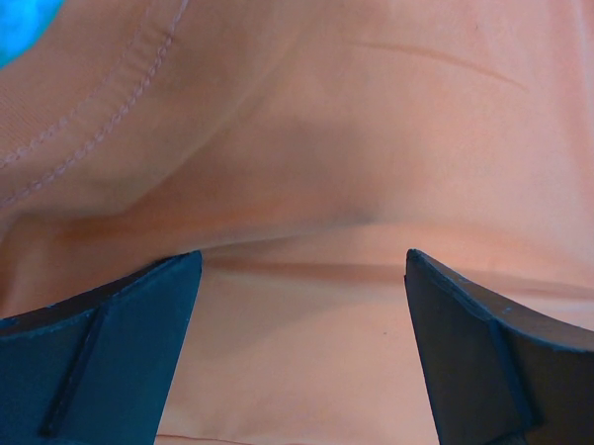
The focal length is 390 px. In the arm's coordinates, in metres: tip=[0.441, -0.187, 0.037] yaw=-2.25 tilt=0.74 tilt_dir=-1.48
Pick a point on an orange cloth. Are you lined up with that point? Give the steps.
Orange cloth: pixel (301, 126)
Spot straight below the gripper: (278, 238)
Error right in the image ≈ 0.010 m
Error up in the image ≈ 0.047 m
Image right, in the arm's axes = (cos(yaw), sin(yaw)) = (cos(-2.25), sin(-2.25)) = (-0.628, -0.778)
Image up, in the arm's axes = (-sin(yaw), cos(yaw)) = (0.778, -0.628)
Move = error right × image right + error up × image up = 0.010 × (-0.628, -0.778) + 0.047 × (0.778, -0.628) = (0.030, -0.037) m
Goal = tip + move = (0.441, -0.187) + (0.030, -0.037) = (0.471, -0.224) m
Distance to move = √(0.030² + (-0.037)²) = 0.048 m
Lined up (within 0.02 m)? 0.048 ≥ 0.02, so no
